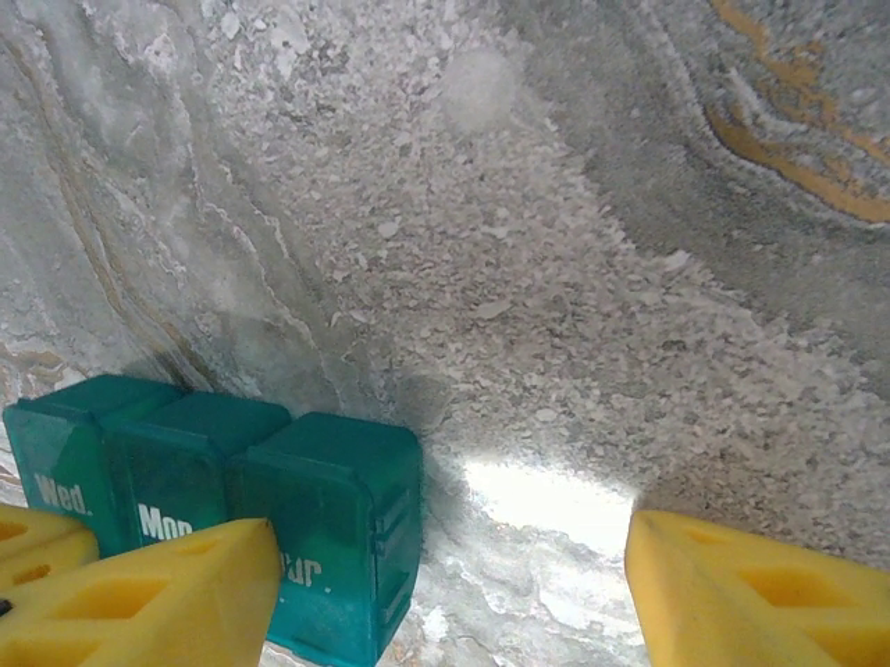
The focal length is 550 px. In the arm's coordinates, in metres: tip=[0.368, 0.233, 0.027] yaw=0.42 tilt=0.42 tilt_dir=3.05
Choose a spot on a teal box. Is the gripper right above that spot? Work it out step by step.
Teal box: at (335, 480)
Going straight down, the gripper lands at: (475, 504)
Offset right in the picture: about -0.016 m
Offset up in the picture: about 0.013 m
Picture right, in the arm's axes = (cos(yaw), sin(yaw)) = (cos(0.42), sin(0.42)) = (0.913, 0.408)
Picture up, in the arm's axes = (-sin(yaw), cos(yaw)) = (-0.408, 0.913)
Move = offset right * picture right + offset up * picture up = -0.016 * (0.913, 0.408) + 0.013 * (-0.408, 0.913) = (-0.020, 0.005) m
Goal = tip + move = (0.368, 0.233) + (-0.020, 0.005) = (0.348, 0.238) m
Distance to move = sqrt((-0.020)^2 + 0.005^2) = 0.021 m
Lined up (within 0.02 m)? 0.021 >= 0.02, so no
